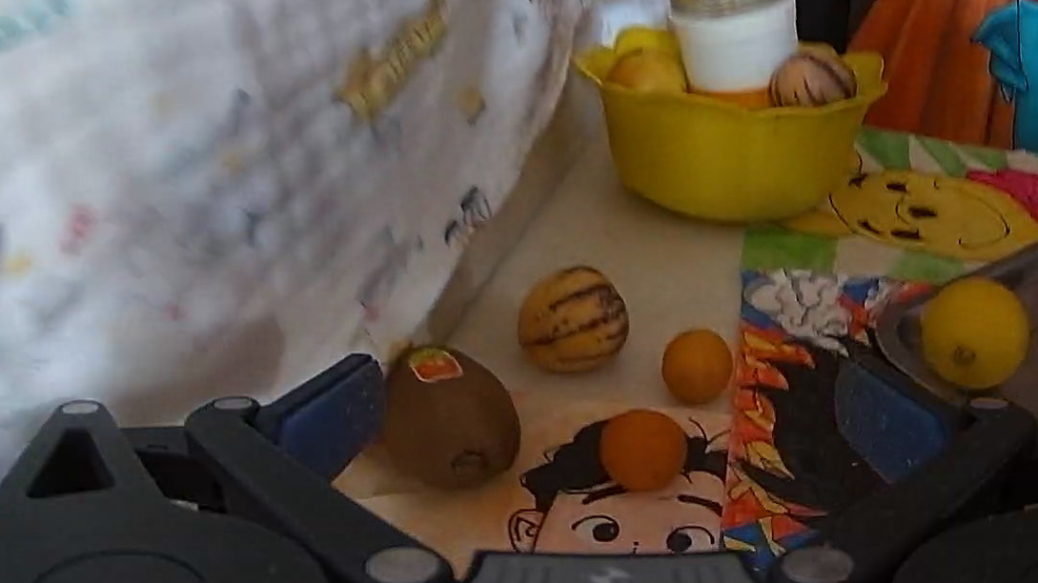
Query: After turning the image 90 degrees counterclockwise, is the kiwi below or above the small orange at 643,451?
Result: Below
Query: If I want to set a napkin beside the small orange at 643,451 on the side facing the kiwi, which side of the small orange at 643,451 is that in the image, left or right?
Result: Left
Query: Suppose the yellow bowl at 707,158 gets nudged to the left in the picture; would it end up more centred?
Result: Yes
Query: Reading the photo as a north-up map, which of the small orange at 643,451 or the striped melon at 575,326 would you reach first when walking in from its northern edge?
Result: The striped melon
